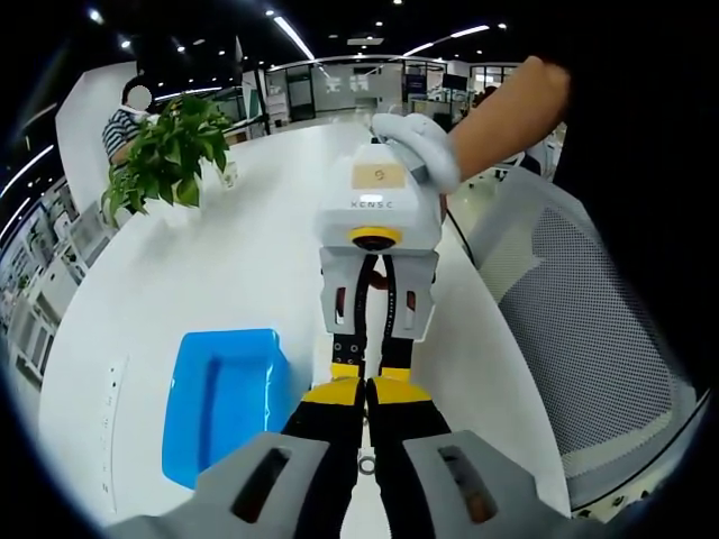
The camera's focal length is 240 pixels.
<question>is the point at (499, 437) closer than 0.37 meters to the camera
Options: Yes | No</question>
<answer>Yes</answer>
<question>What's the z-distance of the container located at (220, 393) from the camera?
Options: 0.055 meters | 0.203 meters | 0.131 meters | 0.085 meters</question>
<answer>0.203 meters</answer>
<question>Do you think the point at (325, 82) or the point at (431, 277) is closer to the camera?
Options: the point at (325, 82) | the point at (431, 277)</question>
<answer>the point at (431, 277)</answer>
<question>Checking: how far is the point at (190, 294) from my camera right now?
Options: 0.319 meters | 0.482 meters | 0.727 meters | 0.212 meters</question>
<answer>0.319 meters</answer>
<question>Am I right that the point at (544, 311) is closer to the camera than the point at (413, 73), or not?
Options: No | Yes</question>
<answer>Yes</answer>
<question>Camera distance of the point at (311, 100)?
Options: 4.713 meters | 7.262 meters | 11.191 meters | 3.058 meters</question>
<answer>4.713 meters</answer>
